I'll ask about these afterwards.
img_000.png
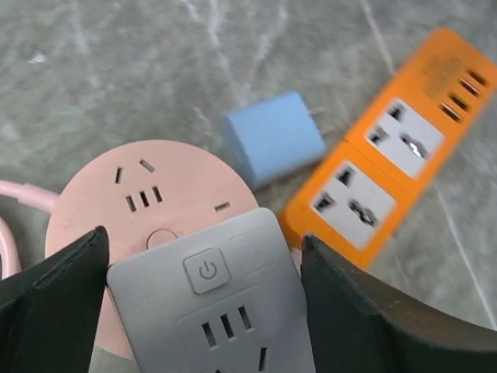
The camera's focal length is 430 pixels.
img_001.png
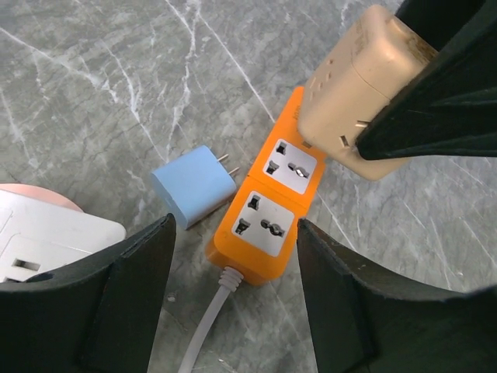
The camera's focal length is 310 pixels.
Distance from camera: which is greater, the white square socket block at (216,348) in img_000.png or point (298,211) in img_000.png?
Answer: point (298,211) in img_000.png
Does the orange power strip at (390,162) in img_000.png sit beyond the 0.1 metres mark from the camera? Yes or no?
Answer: yes
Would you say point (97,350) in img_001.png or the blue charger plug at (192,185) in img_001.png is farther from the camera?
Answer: blue charger plug at (192,185) in img_001.png
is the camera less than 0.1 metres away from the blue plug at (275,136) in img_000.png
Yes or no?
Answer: no
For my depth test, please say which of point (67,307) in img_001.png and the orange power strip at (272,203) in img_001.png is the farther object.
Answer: orange power strip at (272,203) in img_001.png
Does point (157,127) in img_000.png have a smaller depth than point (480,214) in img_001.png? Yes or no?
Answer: yes
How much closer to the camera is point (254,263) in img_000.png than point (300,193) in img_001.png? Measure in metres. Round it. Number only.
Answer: 0.08
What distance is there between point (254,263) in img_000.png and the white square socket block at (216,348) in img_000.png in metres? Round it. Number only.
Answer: 0.03
